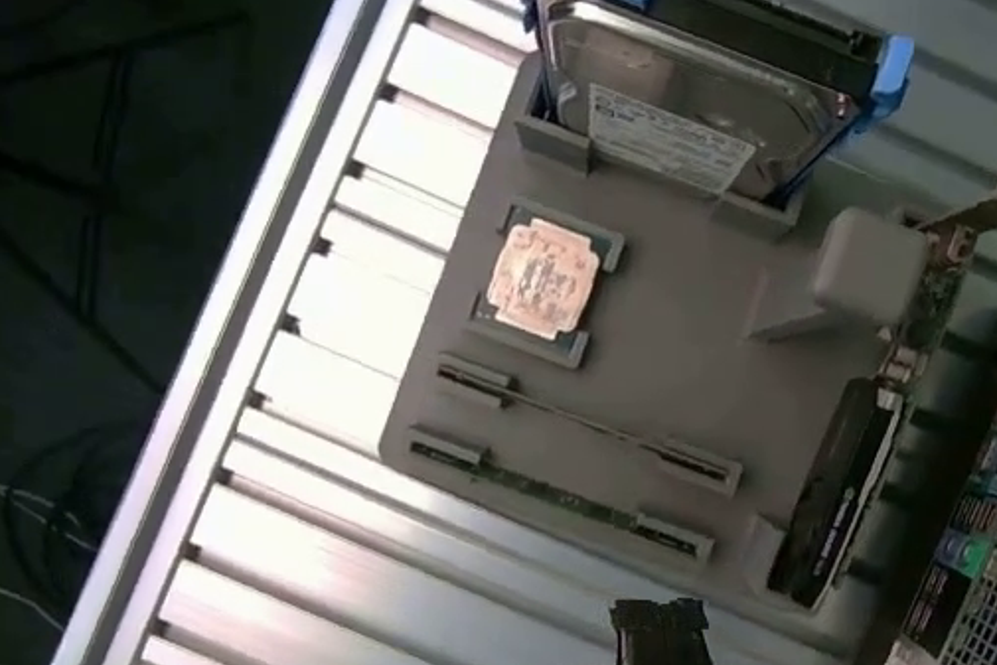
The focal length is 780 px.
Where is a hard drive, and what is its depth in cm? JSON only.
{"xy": [695, 81], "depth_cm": 23.5}
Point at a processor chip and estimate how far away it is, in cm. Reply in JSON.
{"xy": [545, 265], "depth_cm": 34.9}
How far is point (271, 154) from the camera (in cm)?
36.7
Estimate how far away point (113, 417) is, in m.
1.19
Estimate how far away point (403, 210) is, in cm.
36.9
